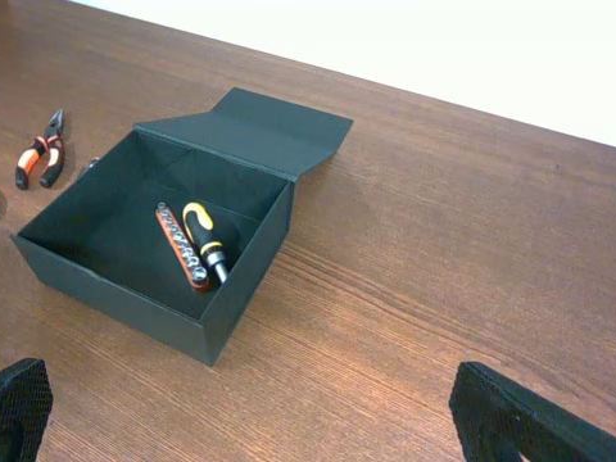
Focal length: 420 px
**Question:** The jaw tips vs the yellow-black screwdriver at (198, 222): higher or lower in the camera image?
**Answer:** lower

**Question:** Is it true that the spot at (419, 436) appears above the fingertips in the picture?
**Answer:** no

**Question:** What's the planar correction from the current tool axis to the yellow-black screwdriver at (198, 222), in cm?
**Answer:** 5.8 cm to the left; 10.8 cm down

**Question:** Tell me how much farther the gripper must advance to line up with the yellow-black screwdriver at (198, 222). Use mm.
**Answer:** 339 mm

